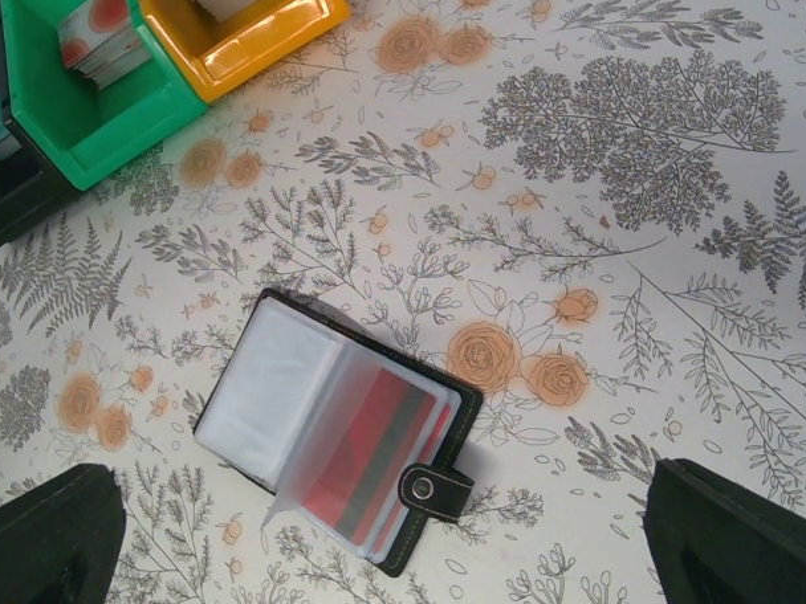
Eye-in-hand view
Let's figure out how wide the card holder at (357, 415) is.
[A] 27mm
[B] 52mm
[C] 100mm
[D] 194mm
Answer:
[C] 100mm
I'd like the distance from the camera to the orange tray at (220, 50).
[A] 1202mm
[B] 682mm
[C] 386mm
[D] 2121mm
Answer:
[C] 386mm
